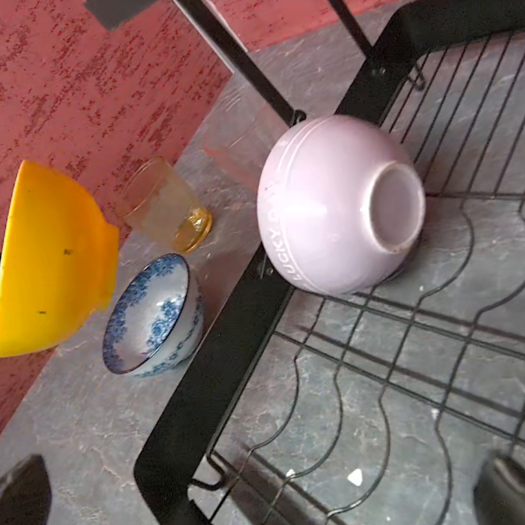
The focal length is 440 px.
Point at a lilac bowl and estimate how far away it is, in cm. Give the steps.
Location: (339, 209)
Edges: (323, 118), (357, 289)
Apparent span = √((357 − 323)² + (289 − 118)²) = 174 px
Actual span ≈ 10.0 cm
Depth = focal length × actual span ÷ apparent span = 440 × 10.0 ÷ 174 = 25.3 cm
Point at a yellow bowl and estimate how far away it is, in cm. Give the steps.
Location: (58, 255)
Edges: (2, 257), (115, 275)
Apparent span = √((115 − 2)² + (275 − 257)²) = 114 px
Actual span ≈ 6.2 cm
Depth = focal length × actual span ÷ apparent span = 440 × 6.2 ÷ 114 = 23.9 cm
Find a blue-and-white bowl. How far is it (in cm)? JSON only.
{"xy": [154, 306], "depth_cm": 46.7}
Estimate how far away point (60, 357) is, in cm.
61.1
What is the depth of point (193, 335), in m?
0.392
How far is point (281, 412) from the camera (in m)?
0.317
